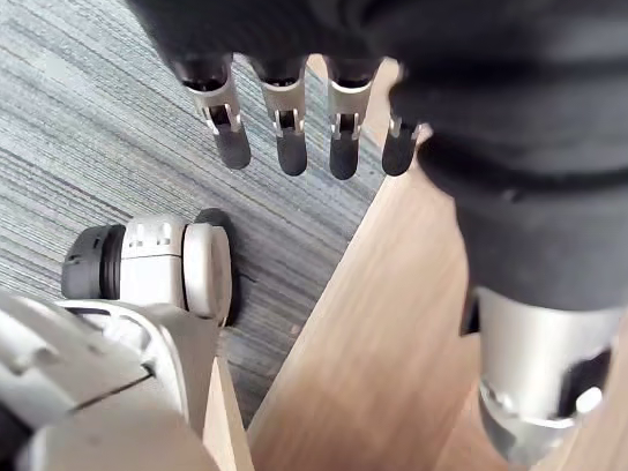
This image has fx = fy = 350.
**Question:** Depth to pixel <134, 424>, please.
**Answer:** 12.0 cm

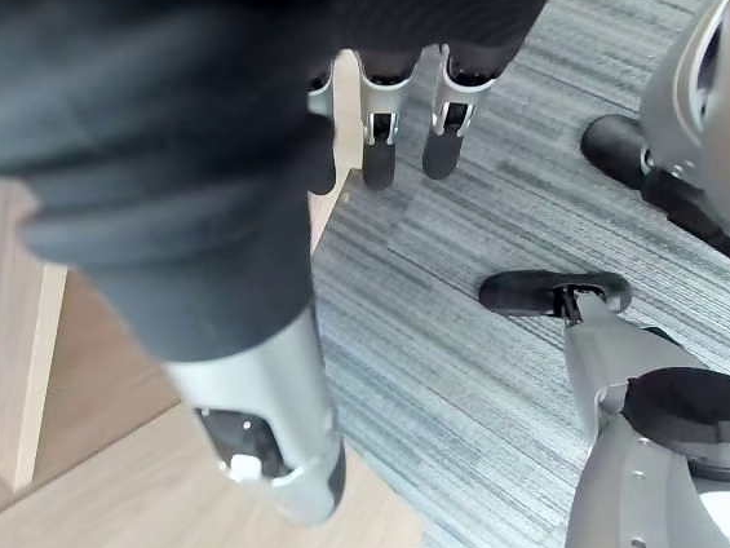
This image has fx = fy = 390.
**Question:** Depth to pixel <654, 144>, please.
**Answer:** 32.3 cm

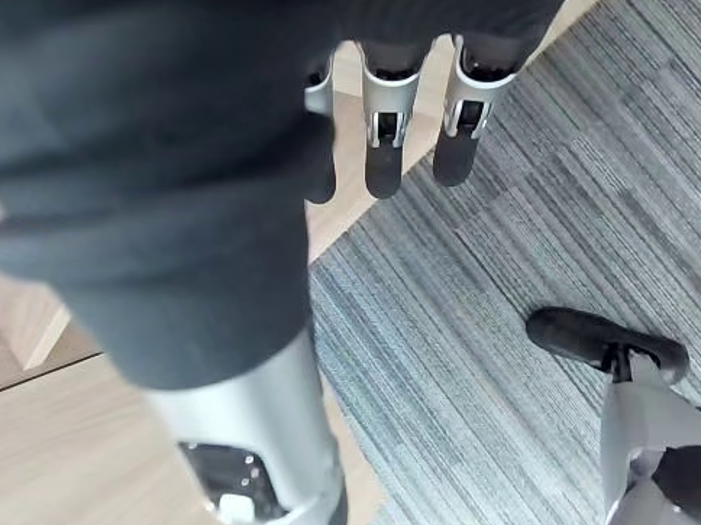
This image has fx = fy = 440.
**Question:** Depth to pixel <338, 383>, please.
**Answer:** 81.4 cm

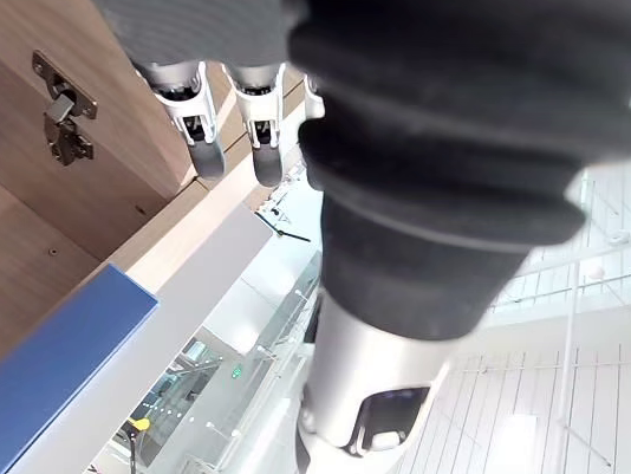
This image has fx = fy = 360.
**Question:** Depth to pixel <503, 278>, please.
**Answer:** 7.6 cm

